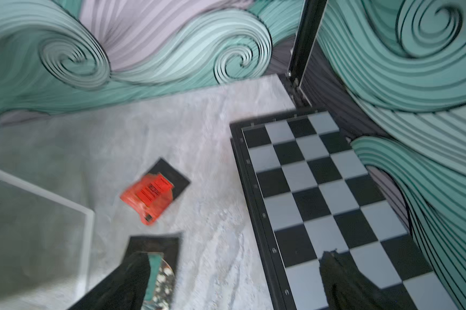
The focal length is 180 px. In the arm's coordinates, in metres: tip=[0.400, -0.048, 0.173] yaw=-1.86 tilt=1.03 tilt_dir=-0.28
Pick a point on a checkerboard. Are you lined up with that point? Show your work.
Checkerboard: pixel (318, 181)
Spot straight below the gripper: (233, 273)
Error right in the picture ≈ 0.124 m
Error up in the picture ≈ 0.111 m
Picture right, in the arm's axes = (cos(yaw), sin(yaw)) = (cos(-1.86), sin(-1.86)) = (-0.285, -0.958)
Picture up, in the arm's axes = (-sin(yaw), cos(yaw)) = (0.958, -0.285)
Move = error right × picture right + error up × picture up = 0.124 × (-0.285, -0.958) + 0.111 × (0.958, -0.285) = (0.071, -0.150) m
Goal = tip + move = (0.400, -0.048) + (0.071, -0.150) = (0.471, -0.198) m
Distance to move = √(0.071² + (-0.150)²) = 0.166 m
Lined up (within 0.02 m)? 0.166 ≥ 0.02, so no
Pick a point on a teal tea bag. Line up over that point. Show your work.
Teal tea bag: pixel (161, 267)
Spot straight below the gripper: (233, 273)
Error right in the picture ≈ -0.094 m
Error up in the picture ≈ 0.005 m
Picture right, in the arm's axes = (cos(yaw), sin(yaw)) = (cos(-1.86), sin(-1.86)) = (-0.285, -0.958)
Picture up, in the arm's axes = (-sin(yaw), cos(yaw)) = (0.958, -0.285)
Move = error right × picture right + error up × picture up = -0.094 × (-0.285, -0.958) + 0.005 × (0.958, -0.285) = (0.032, 0.089) m
Goal = tip + move = (0.400, -0.048) + (0.032, 0.089) = (0.432, 0.041) m
Distance to move = √(0.032² + 0.089²) = 0.095 m
Lined up before moving (within 0.02 m)? 0.095 ≥ 0.02, so no
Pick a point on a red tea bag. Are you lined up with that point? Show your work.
Red tea bag: pixel (153, 194)
Spot straight below the gripper: (233, 273)
Error right in the picture ≈ -0.129 m
Error up in the picture ≈ 0.099 m
Picture right, in the arm's axes = (cos(yaw), sin(yaw)) = (cos(-1.86), sin(-1.86)) = (-0.285, -0.958)
Picture up, in the arm's axes = (-sin(yaw), cos(yaw)) = (0.958, -0.285)
Move = error right × picture right + error up × picture up = -0.129 × (-0.285, -0.958) + 0.099 × (0.958, -0.285) = (0.132, 0.095) m
Goal = tip + move = (0.400, -0.048) + (0.132, 0.095) = (0.532, 0.047) m
Distance to move = √(0.132² + 0.095²) = 0.163 m
Lined up (within 0.02 m)? 0.163 ≥ 0.02, so no
